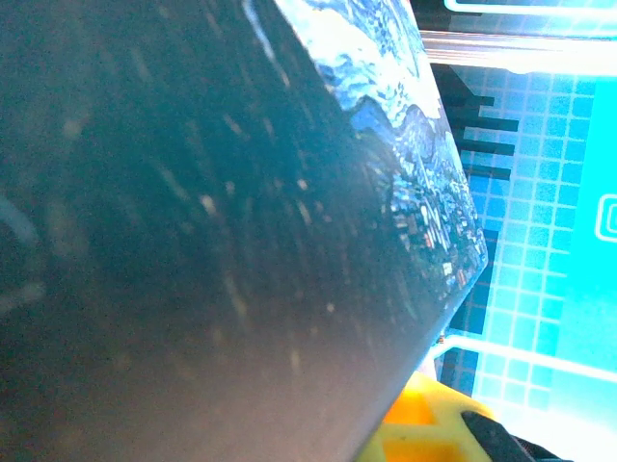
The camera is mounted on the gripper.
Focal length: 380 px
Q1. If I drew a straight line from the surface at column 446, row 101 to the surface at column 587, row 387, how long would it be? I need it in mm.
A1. Roughly 518 mm.

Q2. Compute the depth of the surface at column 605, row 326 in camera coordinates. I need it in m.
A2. Depth: 0.579 m.

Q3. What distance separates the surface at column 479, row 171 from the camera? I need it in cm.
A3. Its depth is about 64.5 cm.

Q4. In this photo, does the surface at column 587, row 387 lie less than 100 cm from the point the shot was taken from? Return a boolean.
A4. true

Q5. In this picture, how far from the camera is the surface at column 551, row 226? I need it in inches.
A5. Roughly 24.0 in from the viewpoint.

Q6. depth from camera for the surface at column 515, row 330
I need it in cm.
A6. Its depth is about 60.6 cm.

